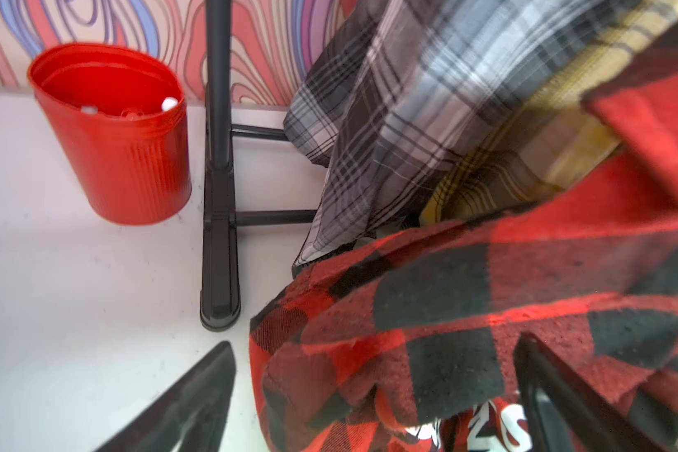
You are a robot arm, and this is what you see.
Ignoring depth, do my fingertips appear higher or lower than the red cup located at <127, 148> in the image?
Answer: Lower
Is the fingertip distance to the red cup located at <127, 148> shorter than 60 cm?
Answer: Yes
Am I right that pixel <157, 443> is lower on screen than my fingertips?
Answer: Yes
